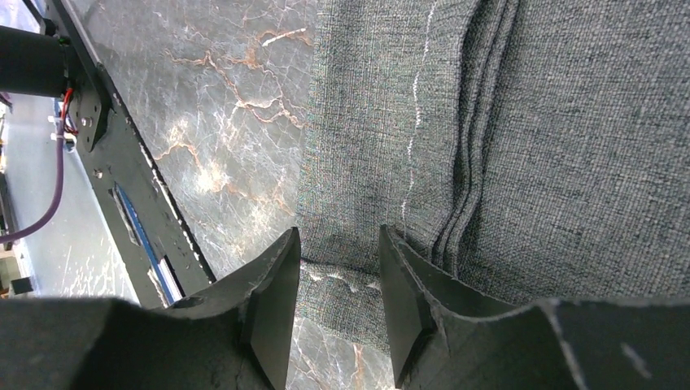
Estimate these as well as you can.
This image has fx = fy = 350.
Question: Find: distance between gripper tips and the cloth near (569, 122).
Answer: Approximately 9.2 cm.

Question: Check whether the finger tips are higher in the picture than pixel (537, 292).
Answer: Yes.

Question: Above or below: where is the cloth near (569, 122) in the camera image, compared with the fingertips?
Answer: Above.

